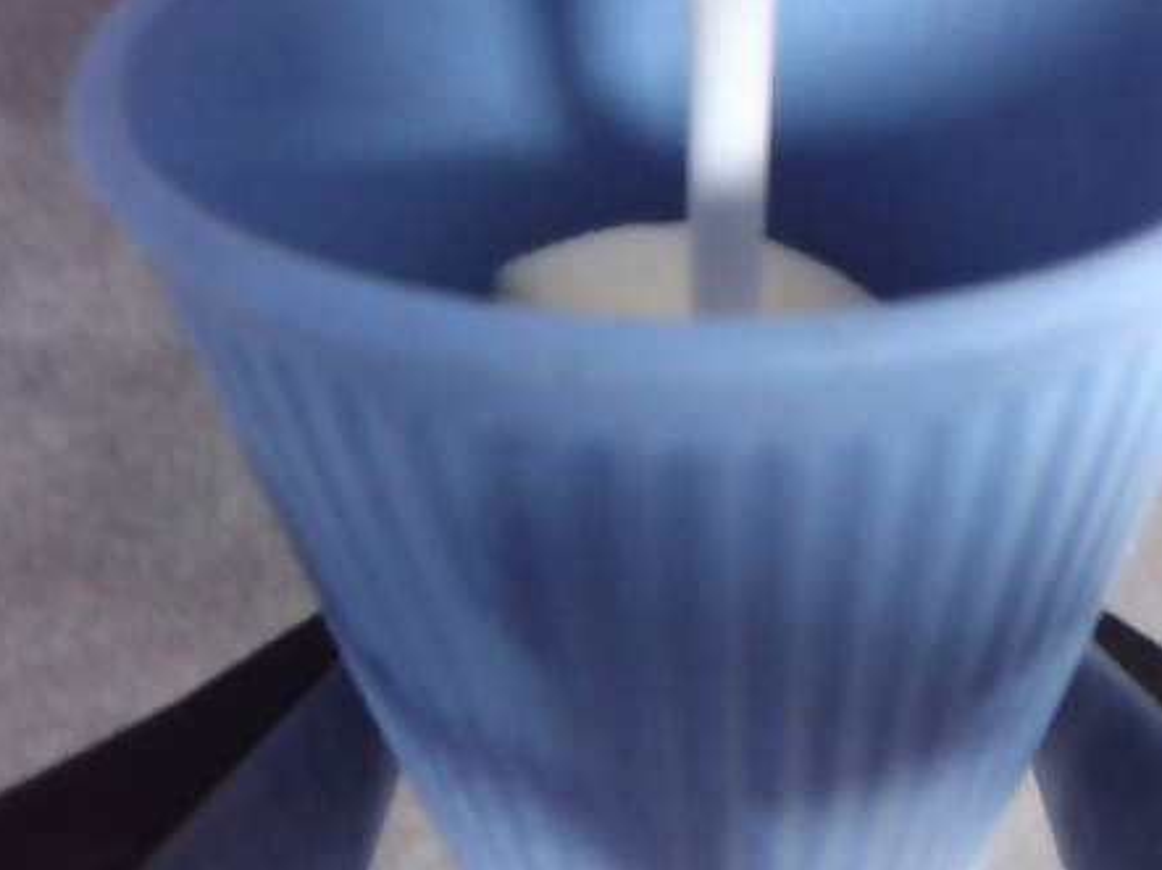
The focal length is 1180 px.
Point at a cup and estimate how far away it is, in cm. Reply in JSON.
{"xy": [708, 608], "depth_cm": 6.3}
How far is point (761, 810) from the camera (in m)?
0.078
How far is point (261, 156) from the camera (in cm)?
8.9
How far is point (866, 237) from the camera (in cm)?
12.4
